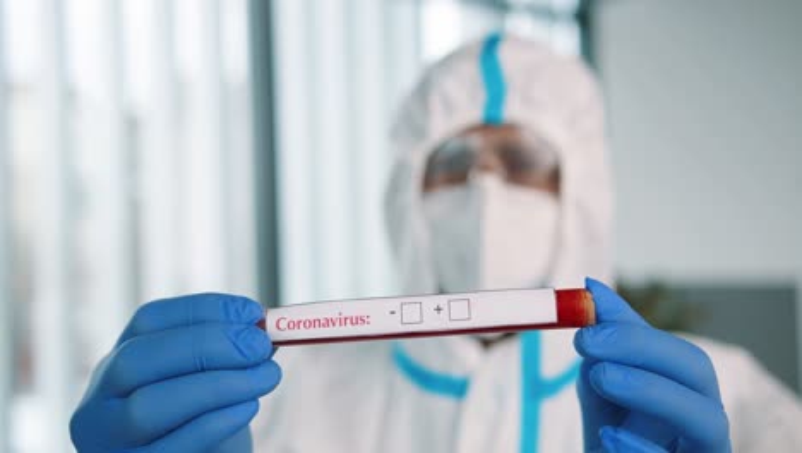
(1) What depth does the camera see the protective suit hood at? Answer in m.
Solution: Maybe 1.152 m.
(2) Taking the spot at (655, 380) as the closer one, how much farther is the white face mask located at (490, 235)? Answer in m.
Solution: The white face mask located at (490, 235) is farther by 0.246 m.
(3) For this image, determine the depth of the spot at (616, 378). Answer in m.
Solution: I'd estimate 0.861 m.
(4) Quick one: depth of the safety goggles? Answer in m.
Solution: The safety goggles sits about 1.148 m away.
